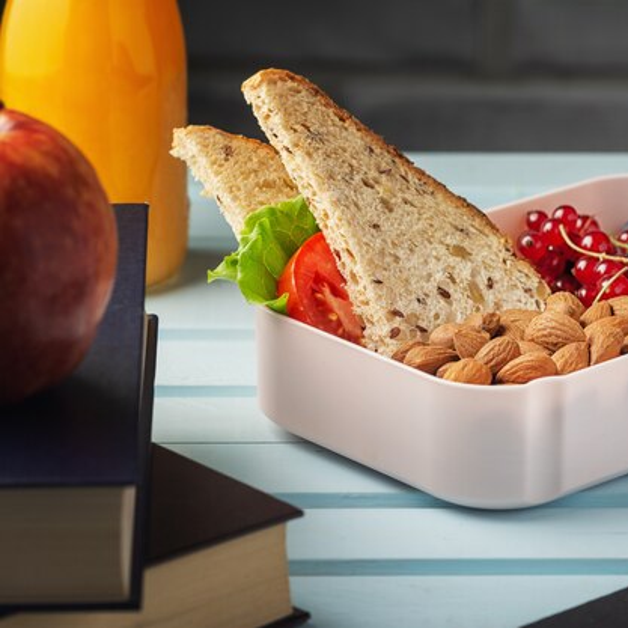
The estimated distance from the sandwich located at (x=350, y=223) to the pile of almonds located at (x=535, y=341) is seventy-five millimetres.
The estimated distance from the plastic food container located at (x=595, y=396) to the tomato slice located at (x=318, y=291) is one hundred eleven millimetres.
